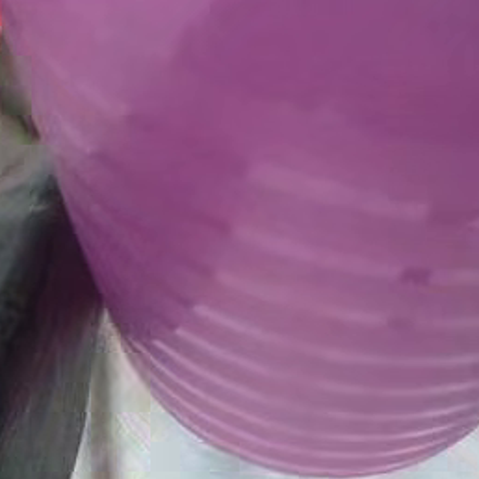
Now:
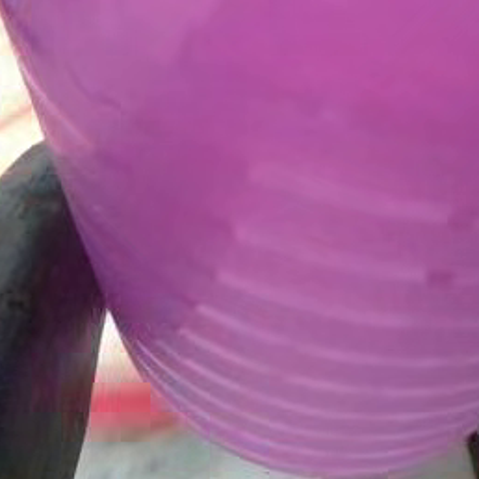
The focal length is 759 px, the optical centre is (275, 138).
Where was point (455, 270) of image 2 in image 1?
moved
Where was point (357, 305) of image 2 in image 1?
moved
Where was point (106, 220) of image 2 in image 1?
on the gripper
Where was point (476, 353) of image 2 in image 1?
on the gripper
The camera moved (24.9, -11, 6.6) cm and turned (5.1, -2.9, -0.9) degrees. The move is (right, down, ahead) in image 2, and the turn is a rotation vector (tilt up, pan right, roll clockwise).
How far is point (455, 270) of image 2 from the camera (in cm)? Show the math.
Match in image 1: it moved, so can't triangulate
Depth ≈ 5.7 cm
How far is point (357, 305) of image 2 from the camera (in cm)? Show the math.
Match in image 1: it moved, so can't triangulate
Depth ≈ 5.9 cm
